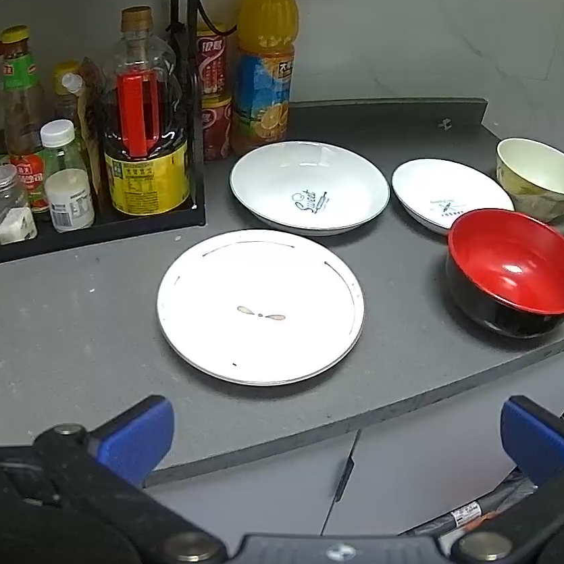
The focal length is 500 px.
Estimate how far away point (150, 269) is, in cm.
51.4
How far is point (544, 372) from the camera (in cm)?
59.7
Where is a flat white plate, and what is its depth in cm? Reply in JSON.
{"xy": [260, 306], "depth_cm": 49.4}
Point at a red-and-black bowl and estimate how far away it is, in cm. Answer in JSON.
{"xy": [517, 270], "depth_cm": 56.2}
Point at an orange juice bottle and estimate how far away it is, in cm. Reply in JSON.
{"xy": [265, 59], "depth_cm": 59.0}
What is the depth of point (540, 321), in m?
0.452
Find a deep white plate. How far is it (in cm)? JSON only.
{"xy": [309, 186], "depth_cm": 66.0}
